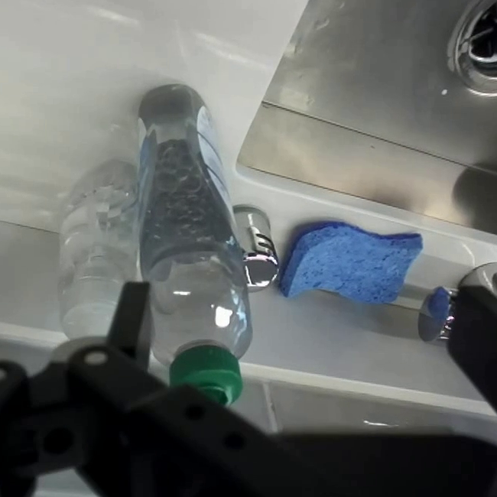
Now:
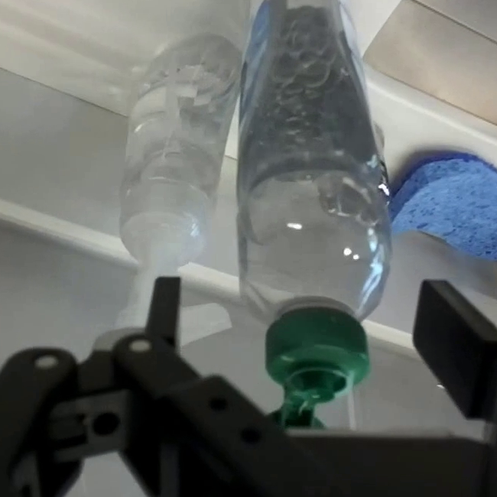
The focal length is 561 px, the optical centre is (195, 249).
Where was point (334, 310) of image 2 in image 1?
[213, 346]
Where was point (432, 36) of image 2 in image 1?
[303, 132]
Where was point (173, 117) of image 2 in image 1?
[94, 228]
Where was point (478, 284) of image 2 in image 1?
[374, 326]
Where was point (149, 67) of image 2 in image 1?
[71, 192]
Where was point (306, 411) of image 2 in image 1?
hidden
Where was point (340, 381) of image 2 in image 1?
[222, 394]
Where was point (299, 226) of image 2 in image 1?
[186, 294]
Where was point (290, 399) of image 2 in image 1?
hidden
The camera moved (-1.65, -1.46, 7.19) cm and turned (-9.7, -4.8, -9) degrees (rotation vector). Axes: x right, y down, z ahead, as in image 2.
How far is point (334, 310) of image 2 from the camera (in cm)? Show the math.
Same point in image 1: (213, 346)
Lens distortion: small
Without the rotation = (213, 346) rotated by (9.7, 4.8, 9) degrees = (252, 256)
Disparity in x = 252 - 334 = -82 px
Pixels from centre = 252 - 195 = 57 px
Depth = (focal length × move right - pixels from centre × move ahead) / disparity = (561 × (-1.65) - 57 × 7.19) / (-82) = (-925.65 - 409.83) / (-82) = -1335.48 / (-82) = 16.3 cm
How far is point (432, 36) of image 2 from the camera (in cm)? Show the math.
Same point in image 1: (303, 132)
Lens distortion: small
Without the rotation = (303, 132) rotated by (9.7, 4.8, 9) degrees = (385, 49)
Disparity in x = 385 - 432 = -47 px
Pixels from centre = 385 - 195 = 190 px
Depth = (focal length × move right - pixels from centre × move ahead) / disparity = (561 × (-1.65) - 190 × 7.19) / (-47) = (-925.65 - 1366.1) / (-47) = -2291.75 / (-47) = 48.8 cm
